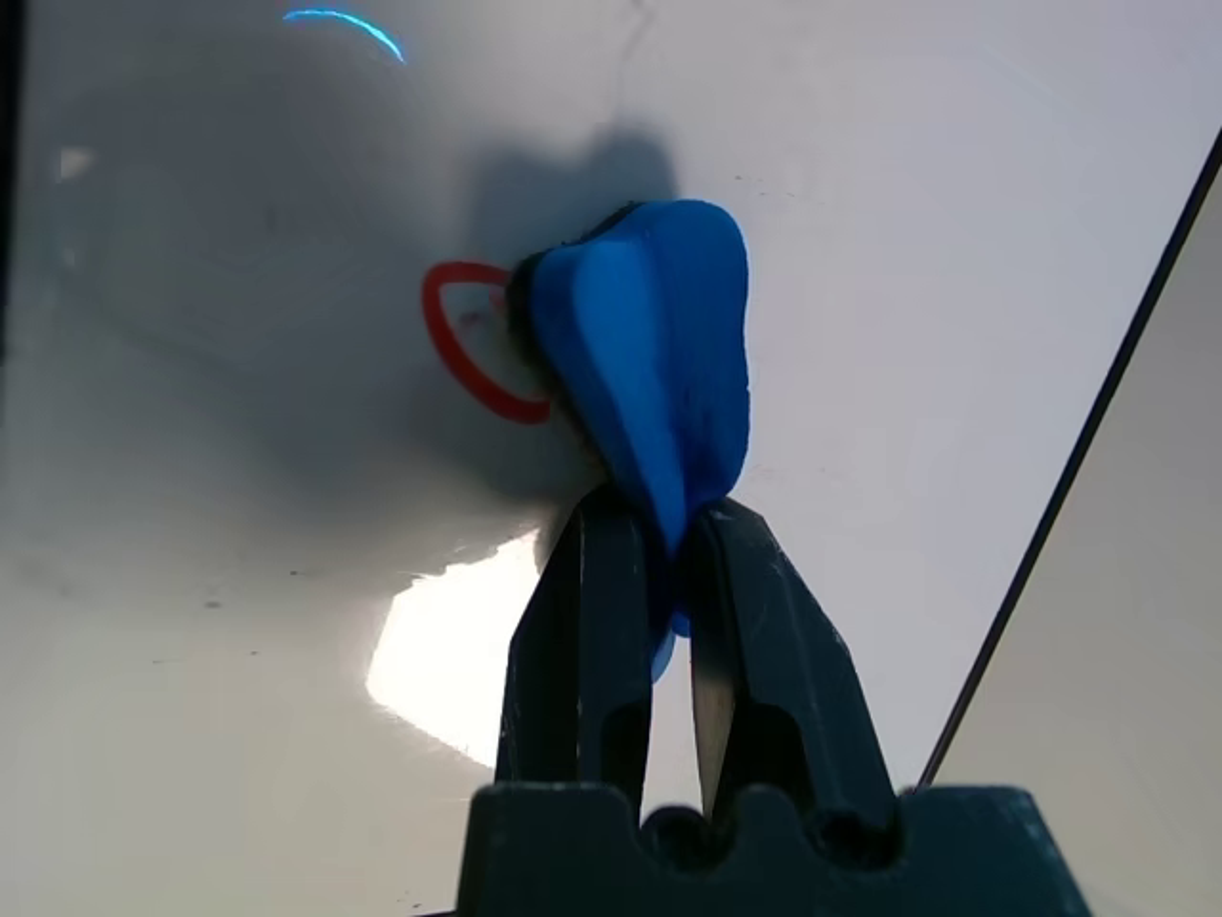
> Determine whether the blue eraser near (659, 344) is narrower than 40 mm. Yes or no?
Yes.
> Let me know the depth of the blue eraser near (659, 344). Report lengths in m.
0.107 m.
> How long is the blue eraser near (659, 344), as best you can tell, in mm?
42 mm.
